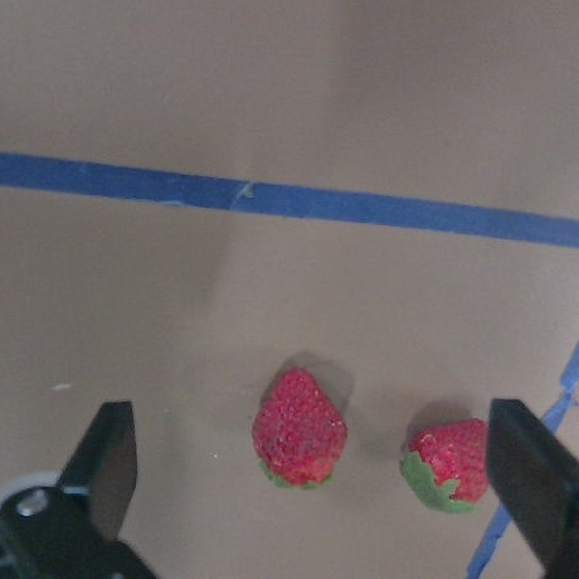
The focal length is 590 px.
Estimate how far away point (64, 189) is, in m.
0.165
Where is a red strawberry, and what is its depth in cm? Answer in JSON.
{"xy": [300, 428], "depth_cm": 18.8}
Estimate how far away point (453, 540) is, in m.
0.261
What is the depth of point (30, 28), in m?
0.146
